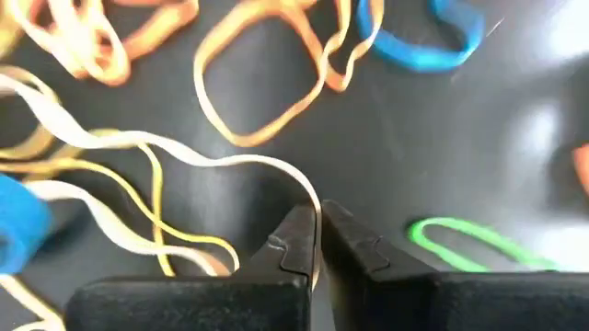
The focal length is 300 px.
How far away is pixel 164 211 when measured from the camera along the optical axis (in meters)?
0.128

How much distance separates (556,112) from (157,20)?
0.666 ft

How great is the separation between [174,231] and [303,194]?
0.189 ft

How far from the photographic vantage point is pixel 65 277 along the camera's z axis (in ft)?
0.398

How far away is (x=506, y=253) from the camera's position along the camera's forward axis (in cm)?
14.3

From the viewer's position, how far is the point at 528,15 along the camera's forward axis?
0.158 metres

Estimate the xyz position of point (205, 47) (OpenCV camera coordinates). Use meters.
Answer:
(-0.040, -0.053, 0.137)

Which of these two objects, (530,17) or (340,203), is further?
(530,17)

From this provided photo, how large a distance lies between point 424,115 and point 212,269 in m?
0.122

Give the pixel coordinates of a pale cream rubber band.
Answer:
[199,157]

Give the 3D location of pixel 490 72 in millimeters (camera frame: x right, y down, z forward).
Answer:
(101, -47, 152)

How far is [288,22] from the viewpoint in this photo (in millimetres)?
142

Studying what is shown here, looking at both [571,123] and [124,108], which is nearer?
[124,108]

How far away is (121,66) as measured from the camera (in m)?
0.126

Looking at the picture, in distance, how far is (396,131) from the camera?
0.470 ft

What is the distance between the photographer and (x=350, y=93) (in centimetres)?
14.2

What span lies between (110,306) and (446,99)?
157 millimetres

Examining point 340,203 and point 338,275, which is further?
point 340,203
